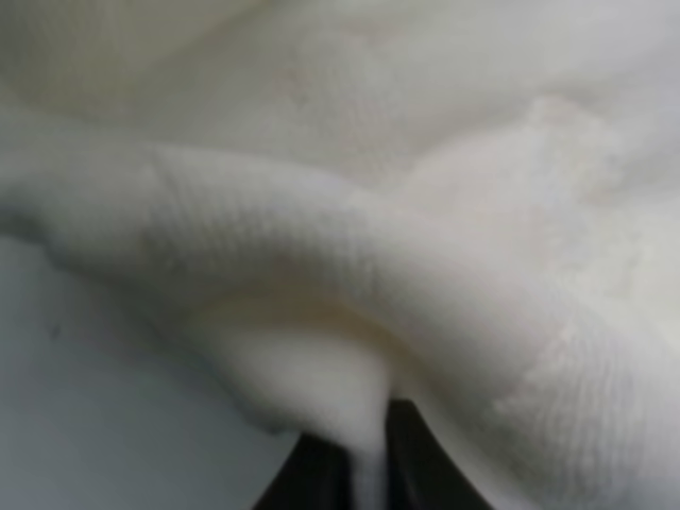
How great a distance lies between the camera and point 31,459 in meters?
0.167

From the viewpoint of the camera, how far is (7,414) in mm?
166

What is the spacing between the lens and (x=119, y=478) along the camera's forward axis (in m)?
0.166

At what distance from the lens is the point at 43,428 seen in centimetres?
16.5

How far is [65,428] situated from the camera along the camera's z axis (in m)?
0.165

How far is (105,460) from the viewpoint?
166 millimetres
